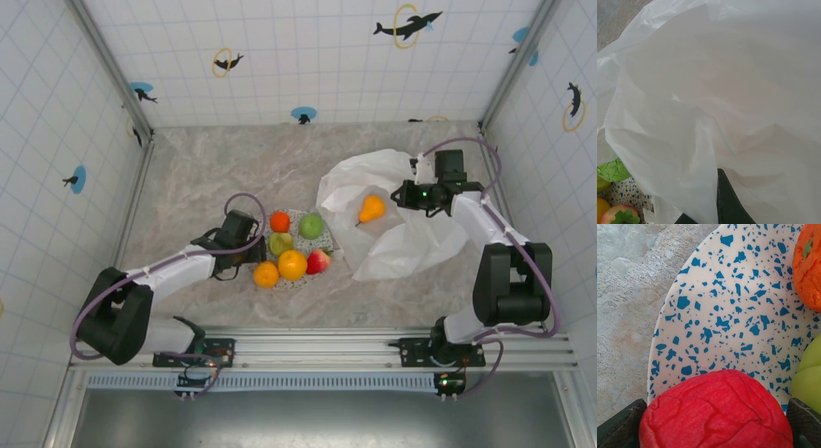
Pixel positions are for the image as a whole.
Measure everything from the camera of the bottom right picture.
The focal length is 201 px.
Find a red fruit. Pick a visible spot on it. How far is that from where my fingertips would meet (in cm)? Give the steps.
Where the fingertips would meet: pixel (716, 409), depth: about 9.6 cm
Red fruit: pixel (715, 419), depth: about 7.2 cm
Ahead = object depth - fingertip depth = 7.2 - 9.6 = -2.4 cm
Right of the fingertips: about -0.1 cm
Down from the fingertips: about -0.5 cm
Distance = sqrt(ahead^2 + right^2 + down^2) = sqrt((-2.4)^2 + (-0.1)^2 + (-0.5)^2) = 2.5 cm
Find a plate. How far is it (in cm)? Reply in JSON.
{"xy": [725, 314], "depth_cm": 12.3}
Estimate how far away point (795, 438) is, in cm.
8.4
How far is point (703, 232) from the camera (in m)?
0.129
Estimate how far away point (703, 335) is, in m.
0.119
